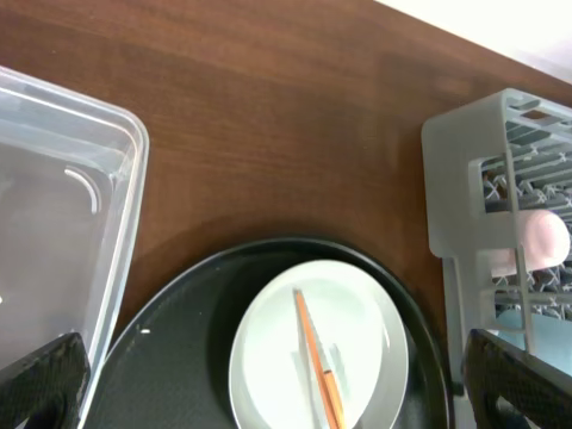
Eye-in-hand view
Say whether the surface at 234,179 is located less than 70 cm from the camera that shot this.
yes
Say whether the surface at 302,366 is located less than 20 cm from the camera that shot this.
no
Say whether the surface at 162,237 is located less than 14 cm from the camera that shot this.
no
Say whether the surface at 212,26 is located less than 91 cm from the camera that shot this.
yes
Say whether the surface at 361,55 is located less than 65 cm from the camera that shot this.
yes
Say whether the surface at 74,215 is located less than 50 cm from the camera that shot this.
yes
